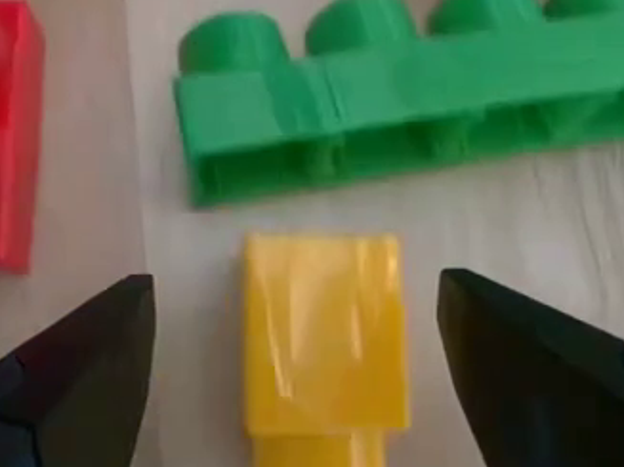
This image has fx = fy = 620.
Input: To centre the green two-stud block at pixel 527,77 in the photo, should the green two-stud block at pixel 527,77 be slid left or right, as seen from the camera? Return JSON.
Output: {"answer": "left"}
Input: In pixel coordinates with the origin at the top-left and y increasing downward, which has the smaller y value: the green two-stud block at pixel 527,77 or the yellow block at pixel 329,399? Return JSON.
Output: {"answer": "the green two-stud block"}
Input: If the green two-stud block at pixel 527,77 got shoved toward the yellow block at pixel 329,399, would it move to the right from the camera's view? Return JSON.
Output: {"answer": "no"}
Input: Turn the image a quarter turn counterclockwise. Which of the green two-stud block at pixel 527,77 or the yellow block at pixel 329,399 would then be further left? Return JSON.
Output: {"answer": "the green two-stud block"}
